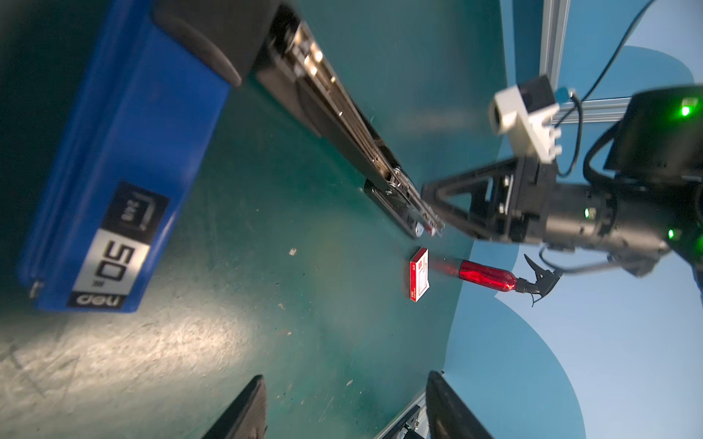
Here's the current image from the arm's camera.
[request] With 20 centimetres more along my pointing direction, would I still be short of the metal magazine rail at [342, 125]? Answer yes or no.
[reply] no
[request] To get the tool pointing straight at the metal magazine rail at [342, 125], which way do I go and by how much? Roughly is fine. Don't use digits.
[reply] left: zero centimetres and up: eight centimetres
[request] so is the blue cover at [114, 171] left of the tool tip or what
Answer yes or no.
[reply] yes
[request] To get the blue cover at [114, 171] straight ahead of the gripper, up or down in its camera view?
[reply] up
